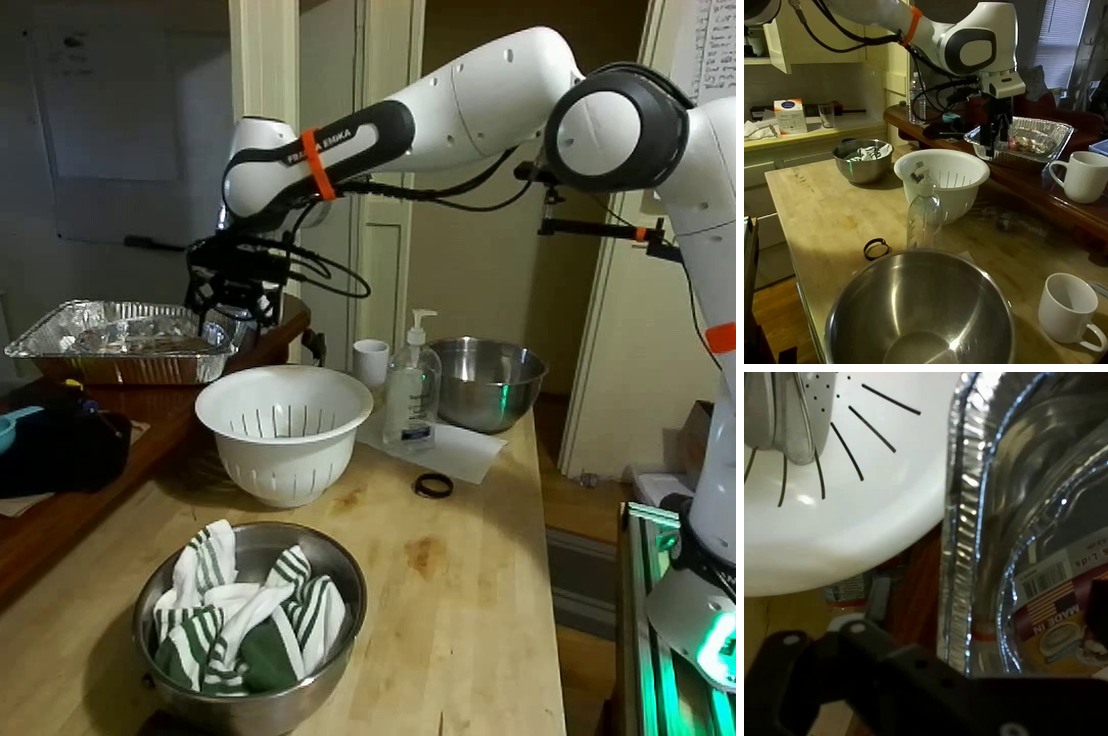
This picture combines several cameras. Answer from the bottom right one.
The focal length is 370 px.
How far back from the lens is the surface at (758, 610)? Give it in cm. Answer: It's 36.2 centimeters away.
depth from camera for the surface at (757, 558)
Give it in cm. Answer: Estimated at 18.6 centimeters.
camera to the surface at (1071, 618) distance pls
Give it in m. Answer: Looks like 0.224 meters.
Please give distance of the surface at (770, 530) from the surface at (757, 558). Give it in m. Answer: Just about 0.031 meters.
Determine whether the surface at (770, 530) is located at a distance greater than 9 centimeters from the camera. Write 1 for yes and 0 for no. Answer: 1
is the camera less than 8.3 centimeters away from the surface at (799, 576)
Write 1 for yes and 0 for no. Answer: 0
